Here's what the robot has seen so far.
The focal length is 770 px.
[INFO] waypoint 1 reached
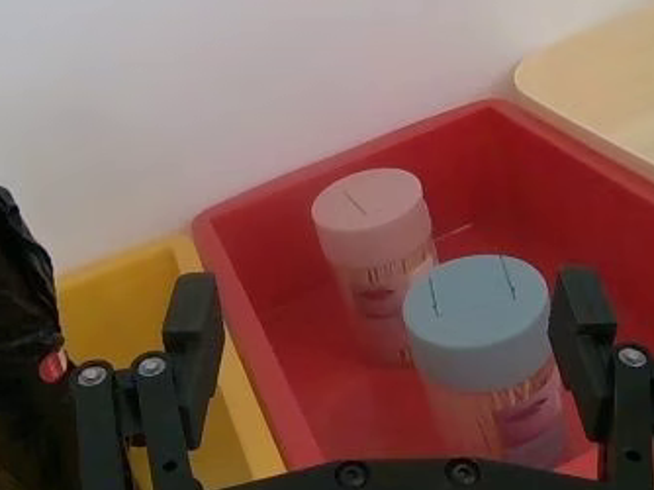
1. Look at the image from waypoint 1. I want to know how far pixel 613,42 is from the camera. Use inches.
18.3
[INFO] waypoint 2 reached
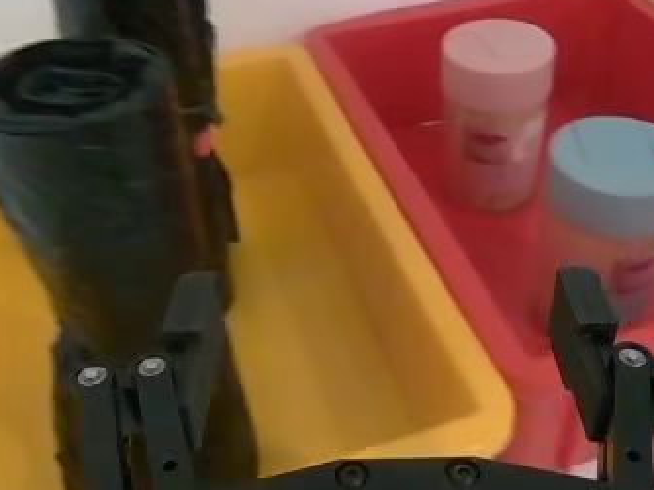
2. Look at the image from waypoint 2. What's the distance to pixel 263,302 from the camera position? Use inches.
13.8
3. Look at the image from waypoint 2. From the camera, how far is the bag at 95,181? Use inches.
7.0
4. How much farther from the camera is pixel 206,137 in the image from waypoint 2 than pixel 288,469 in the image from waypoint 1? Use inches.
1.6
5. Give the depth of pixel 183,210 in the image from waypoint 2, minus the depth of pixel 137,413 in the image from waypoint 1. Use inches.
2.0
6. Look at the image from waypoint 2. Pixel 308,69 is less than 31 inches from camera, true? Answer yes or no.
yes
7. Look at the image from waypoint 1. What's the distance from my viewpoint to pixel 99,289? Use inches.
15.1
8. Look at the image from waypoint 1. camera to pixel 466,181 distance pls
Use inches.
17.1
